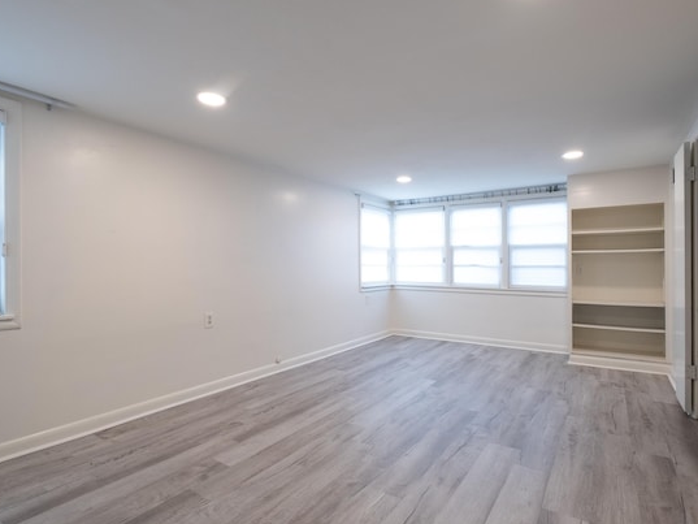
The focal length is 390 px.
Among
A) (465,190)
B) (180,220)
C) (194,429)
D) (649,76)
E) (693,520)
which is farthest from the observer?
(465,190)

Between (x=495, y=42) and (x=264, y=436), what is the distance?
2.81 m

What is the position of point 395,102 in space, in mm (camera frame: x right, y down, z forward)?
(319, -1083, 2612)

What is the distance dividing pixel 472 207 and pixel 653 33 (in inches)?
162

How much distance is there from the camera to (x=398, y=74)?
7.35 feet

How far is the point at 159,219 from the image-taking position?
10.8 ft

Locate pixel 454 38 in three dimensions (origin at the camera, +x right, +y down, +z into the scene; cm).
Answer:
(51, -109, 188)

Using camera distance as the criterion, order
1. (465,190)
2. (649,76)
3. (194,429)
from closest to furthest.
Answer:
(649,76), (194,429), (465,190)

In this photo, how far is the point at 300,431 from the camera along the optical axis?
283cm

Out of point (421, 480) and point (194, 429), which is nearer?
point (421, 480)

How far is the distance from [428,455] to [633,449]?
1380mm

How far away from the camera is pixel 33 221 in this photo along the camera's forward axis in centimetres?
258

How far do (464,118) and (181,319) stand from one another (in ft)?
9.48

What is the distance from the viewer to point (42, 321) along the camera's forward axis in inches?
103

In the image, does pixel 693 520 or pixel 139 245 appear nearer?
pixel 693 520

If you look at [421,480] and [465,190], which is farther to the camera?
[465,190]

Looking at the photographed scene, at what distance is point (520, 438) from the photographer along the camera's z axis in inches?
106

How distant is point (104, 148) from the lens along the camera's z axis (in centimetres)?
295

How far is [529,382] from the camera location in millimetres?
3914

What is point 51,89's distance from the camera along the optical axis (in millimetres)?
2448

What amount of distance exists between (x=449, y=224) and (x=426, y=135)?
304 cm

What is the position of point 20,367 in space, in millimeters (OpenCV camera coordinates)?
(-2123, 681, 2518)

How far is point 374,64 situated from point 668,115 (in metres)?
2.31
